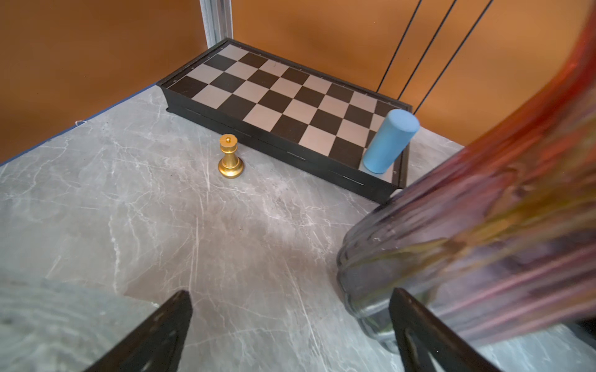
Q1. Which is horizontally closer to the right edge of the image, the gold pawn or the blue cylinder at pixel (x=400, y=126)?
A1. the blue cylinder

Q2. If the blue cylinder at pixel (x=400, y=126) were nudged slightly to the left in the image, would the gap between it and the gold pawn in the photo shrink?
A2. yes

